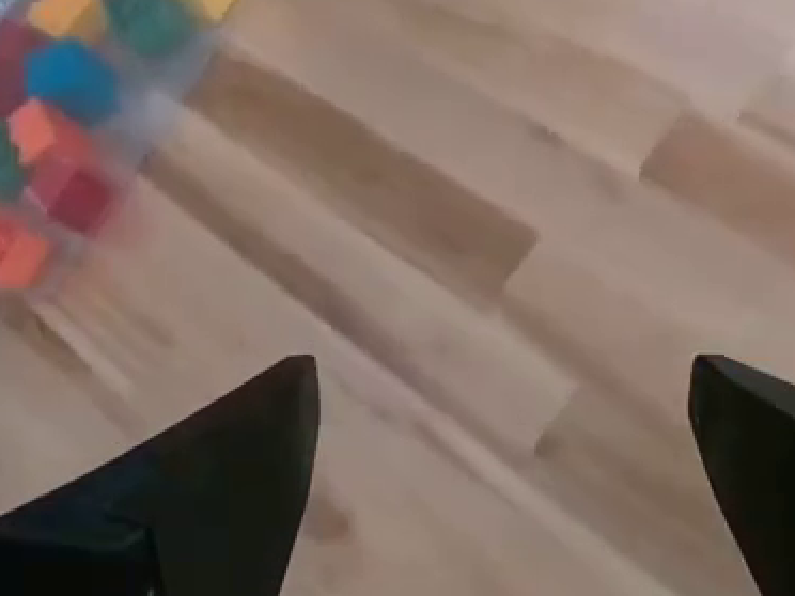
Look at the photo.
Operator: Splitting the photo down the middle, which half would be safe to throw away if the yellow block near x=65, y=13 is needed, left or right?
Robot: Right.
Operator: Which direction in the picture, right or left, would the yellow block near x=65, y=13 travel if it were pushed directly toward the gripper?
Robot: Right.
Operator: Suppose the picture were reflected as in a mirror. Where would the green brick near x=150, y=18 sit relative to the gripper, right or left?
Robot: Right.
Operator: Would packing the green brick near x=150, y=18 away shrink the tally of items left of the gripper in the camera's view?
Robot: Yes.
